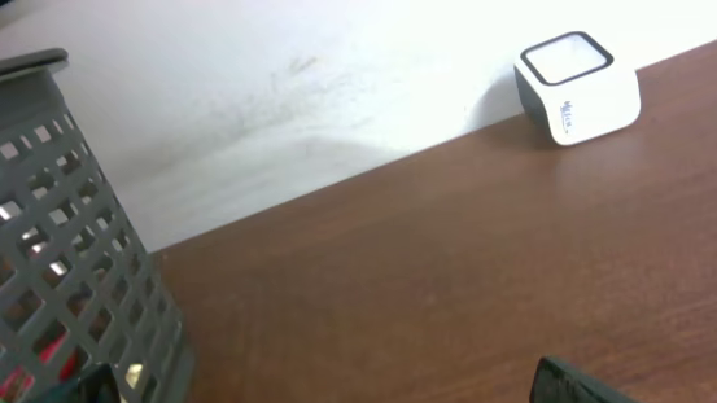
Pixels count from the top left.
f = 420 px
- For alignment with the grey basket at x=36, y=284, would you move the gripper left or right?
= left
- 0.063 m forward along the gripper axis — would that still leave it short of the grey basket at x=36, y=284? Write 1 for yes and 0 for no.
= 1
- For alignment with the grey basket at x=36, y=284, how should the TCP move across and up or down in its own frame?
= 0.158 m to the left, then 0.052 m down
